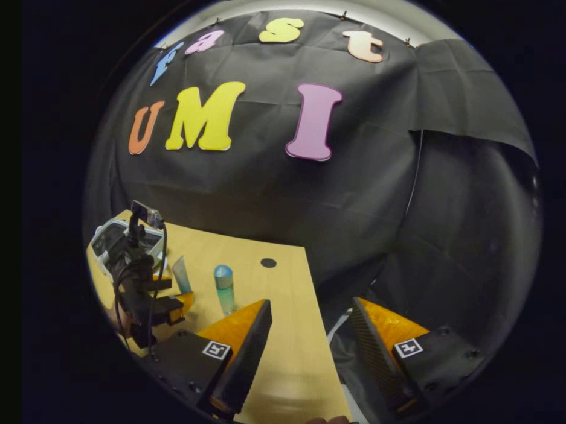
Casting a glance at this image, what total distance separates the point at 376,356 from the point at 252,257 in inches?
26.00

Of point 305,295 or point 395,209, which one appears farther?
point 395,209

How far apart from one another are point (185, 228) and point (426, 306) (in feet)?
3.614

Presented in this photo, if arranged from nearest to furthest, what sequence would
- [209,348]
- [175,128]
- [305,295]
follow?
[209,348] → [305,295] → [175,128]

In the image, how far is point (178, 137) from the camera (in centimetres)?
70.5

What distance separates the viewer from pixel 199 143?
709mm

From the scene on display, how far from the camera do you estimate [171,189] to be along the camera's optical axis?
2.530ft

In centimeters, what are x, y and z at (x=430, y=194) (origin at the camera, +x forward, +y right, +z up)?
(63.8, 58.8, 10.0)

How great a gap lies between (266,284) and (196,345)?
0.521 meters

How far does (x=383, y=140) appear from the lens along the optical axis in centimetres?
69.5

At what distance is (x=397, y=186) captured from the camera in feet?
2.440

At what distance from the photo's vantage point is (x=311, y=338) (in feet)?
1.187

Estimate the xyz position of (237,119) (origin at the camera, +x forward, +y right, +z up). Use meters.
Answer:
(0.674, -0.184, 0.404)

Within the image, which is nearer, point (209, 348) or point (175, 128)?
point (209, 348)

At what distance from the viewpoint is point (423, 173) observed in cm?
68.5

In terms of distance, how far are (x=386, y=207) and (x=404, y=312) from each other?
54.3cm

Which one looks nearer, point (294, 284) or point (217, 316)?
point (217, 316)

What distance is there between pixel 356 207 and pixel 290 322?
1.866 feet

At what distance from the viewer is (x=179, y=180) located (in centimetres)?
76.0

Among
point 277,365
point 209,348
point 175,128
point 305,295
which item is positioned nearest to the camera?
point 209,348

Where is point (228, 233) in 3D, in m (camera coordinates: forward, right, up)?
(0.826, -0.237, -0.100)

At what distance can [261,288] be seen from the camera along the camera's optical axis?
53.1 centimetres

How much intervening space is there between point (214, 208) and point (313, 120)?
54.8 centimetres
